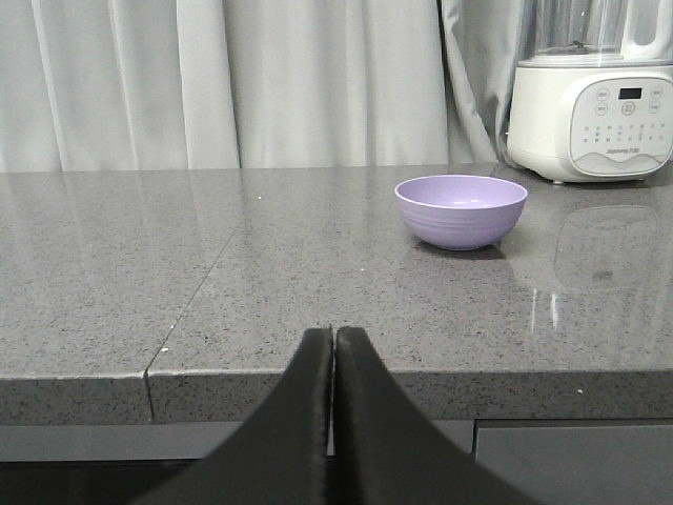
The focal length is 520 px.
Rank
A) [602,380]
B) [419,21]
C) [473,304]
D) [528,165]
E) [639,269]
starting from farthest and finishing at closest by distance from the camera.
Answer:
1. [419,21]
2. [528,165]
3. [639,269]
4. [473,304]
5. [602,380]

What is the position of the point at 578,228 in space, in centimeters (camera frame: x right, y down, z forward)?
(27.6, -0.9, 60.5)

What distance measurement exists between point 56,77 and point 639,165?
0.936 m

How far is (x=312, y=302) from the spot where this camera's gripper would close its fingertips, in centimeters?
33.0

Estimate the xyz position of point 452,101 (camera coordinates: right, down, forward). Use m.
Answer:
(0.206, -0.239, 0.936)

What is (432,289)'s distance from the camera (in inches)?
18.35

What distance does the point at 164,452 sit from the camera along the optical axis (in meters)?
0.396

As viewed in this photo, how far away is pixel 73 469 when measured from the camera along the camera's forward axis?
15.84 inches

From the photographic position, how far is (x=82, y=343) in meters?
0.396

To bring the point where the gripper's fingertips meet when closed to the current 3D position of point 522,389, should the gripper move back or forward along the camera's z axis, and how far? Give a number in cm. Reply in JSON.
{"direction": "forward", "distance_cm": 23.5}

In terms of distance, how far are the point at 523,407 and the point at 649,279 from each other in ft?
0.676

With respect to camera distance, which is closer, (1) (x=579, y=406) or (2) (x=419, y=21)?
(1) (x=579, y=406)

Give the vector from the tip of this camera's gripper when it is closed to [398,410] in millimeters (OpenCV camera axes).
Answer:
(10, -3, -37)

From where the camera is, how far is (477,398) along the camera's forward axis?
0.359 meters

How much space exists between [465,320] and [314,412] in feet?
1.147

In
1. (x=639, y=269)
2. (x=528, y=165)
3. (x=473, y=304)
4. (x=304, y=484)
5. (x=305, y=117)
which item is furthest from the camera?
(x=305, y=117)

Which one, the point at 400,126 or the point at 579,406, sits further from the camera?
the point at 400,126

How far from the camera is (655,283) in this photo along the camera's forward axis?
466 mm

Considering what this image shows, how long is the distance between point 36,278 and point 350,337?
0.500 metres

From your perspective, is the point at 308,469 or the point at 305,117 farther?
the point at 305,117

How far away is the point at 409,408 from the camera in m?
0.085

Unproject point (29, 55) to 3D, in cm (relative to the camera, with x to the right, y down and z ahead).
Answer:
(-52.8, -31.4, 91.8)

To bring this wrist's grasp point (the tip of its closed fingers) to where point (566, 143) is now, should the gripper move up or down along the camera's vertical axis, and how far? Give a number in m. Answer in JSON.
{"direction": "up", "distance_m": 0.159}

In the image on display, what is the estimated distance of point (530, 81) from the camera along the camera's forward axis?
2.582ft

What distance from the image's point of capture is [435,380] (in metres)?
0.355

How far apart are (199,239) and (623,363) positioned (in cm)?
43.7

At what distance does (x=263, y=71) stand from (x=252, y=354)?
26.50 inches
